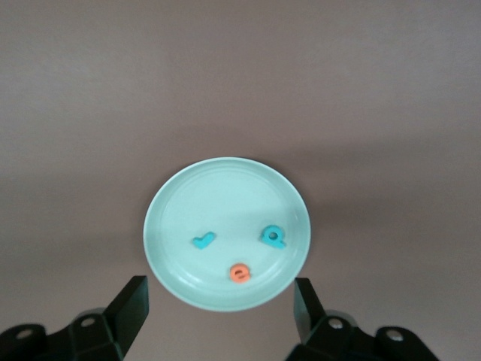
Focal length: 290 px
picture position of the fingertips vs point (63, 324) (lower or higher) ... higher
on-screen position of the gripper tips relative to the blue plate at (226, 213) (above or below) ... below
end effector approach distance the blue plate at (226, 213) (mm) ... 197
